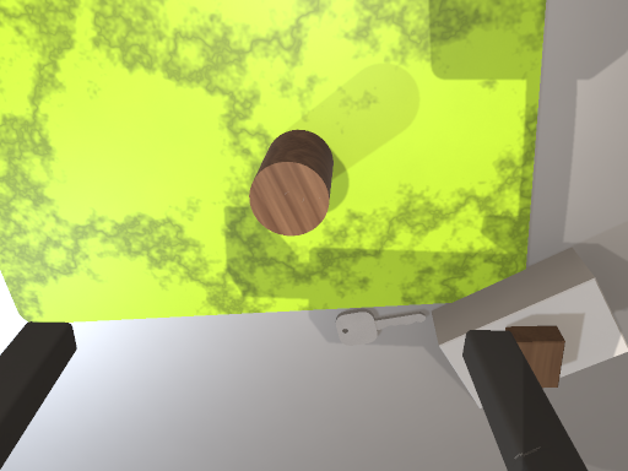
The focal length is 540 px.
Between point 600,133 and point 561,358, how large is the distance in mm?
125

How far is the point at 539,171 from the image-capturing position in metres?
0.30

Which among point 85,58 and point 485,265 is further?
point 485,265

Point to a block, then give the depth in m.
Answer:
[541, 351], 0.294 m

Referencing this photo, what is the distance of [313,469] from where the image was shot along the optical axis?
0.42 m

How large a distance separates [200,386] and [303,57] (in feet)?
0.81

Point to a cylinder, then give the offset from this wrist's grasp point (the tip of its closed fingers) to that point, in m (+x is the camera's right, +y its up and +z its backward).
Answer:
(293, 184), offset (0.003, 0.054, -0.105)

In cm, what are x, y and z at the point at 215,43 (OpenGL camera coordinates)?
(-5.2, 10.1, -28.2)

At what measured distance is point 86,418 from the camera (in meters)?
0.42

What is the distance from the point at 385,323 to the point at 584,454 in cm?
19.0

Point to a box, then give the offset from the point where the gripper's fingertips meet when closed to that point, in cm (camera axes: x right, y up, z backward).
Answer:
[536,304], offset (13.7, -0.9, -14.9)

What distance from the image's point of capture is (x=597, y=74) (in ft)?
0.91

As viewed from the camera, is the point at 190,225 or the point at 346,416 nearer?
the point at 190,225

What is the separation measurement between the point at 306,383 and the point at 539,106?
23.7 cm

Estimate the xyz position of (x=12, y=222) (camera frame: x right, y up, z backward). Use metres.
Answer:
(-0.191, 0.008, -0.339)

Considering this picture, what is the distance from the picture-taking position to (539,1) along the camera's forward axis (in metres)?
0.26

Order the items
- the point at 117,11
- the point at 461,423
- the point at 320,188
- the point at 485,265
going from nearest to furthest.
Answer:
the point at 320,188, the point at 117,11, the point at 485,265, the point at 461,423

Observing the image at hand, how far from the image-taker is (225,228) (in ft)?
1.08

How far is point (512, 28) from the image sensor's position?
0.881 ft

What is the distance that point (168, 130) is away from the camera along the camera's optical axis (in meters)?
0.30

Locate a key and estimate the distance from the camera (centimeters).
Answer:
(368,325), 35.4 centimeters
